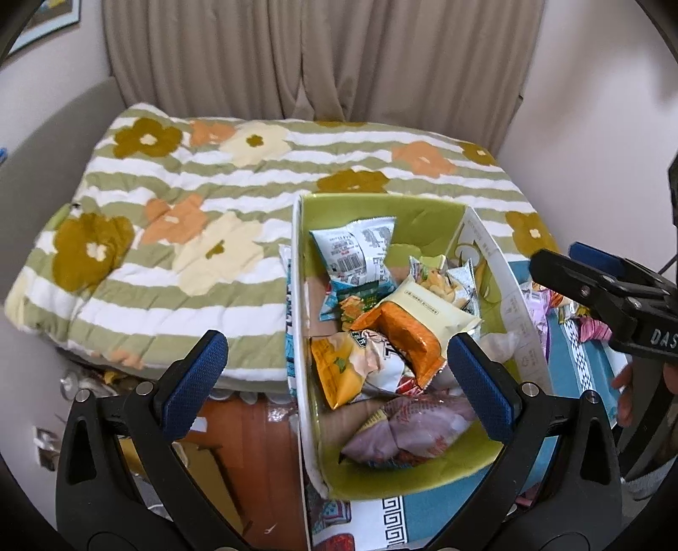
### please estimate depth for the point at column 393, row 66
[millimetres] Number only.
994

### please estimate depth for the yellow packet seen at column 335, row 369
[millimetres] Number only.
246

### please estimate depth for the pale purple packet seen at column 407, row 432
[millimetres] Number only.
169

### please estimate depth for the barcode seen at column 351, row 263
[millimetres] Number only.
316

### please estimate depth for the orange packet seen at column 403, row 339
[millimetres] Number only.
258

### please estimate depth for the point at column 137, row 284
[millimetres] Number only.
535

